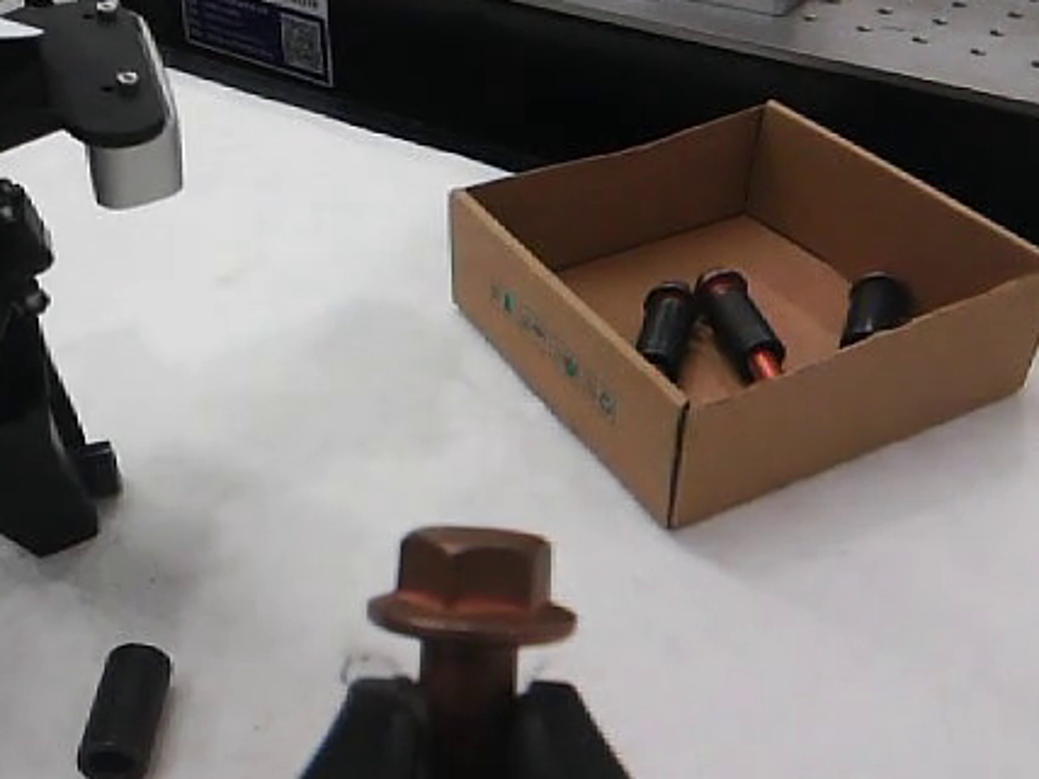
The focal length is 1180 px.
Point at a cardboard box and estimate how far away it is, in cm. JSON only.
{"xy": [763, 195], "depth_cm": 48.7}
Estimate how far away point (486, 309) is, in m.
0.430
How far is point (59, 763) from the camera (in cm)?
30.9
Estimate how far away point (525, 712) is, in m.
0.110
